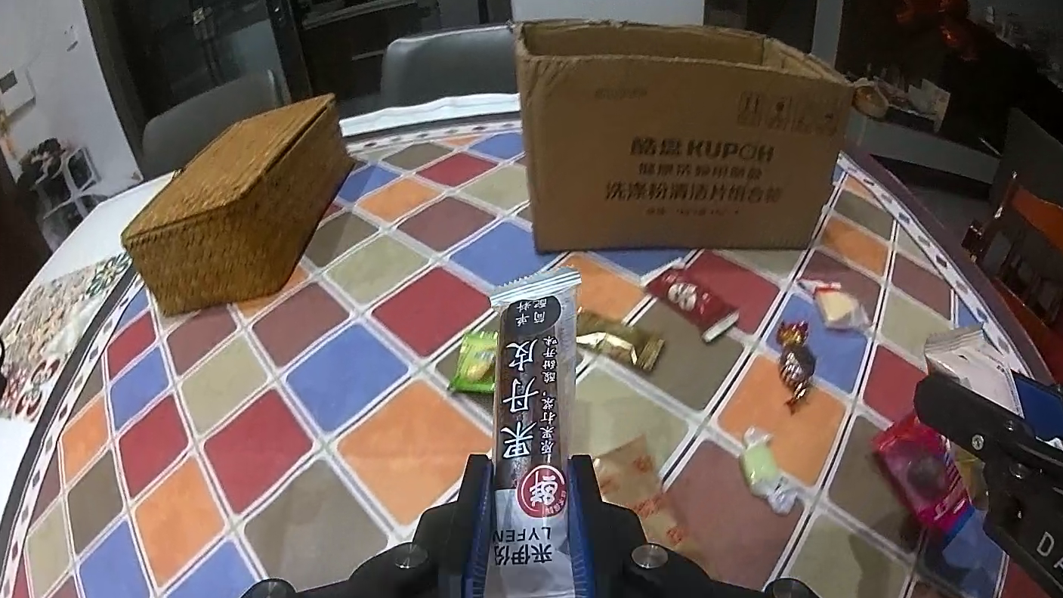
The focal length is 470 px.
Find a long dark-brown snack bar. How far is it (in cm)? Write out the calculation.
Pixel: (534, 379)
Edge pixels: (493, 446), (569, 447)
Size in the image = sqrt((569 - 493)^2 + (447 - 446)^2) = 76 px
Physical size ≈ 2.0 cm
Distance = focal length * physical size / size in the image = 470 * 2.0 / 76 = 12.4 cm
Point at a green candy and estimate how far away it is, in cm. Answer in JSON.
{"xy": [474, 361], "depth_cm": 26.4}
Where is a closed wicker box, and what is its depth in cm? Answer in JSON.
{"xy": [240, 208], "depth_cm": 28.9}
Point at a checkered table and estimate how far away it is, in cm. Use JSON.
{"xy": [245, 427], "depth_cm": 25.8}
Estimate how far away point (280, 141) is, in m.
0.351
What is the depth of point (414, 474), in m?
0.233
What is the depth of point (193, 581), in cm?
18.8
